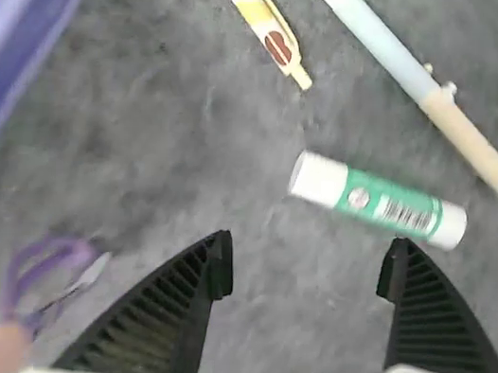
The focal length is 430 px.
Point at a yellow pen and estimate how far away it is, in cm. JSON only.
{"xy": [256, 16], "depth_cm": 20.0}
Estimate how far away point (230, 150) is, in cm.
21.2
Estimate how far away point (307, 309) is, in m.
0.223
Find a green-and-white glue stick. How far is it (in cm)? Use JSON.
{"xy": [379, 201], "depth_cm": 20.2}
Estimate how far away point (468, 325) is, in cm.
9.2
